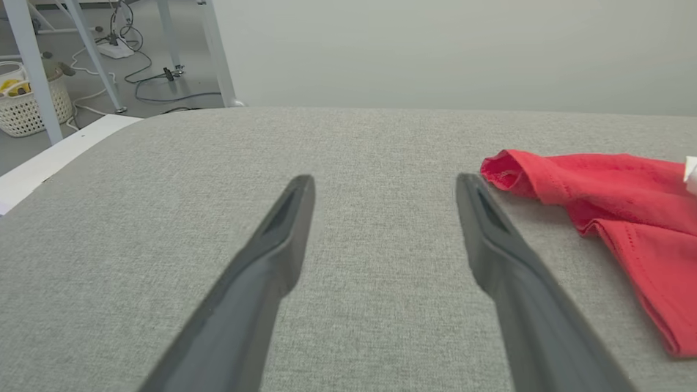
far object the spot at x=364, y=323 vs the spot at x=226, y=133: The spot at x=226, y=133.
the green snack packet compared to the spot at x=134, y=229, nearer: No green snack packet visible.
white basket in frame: True.
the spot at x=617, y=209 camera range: 21 centimeters.
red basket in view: False.
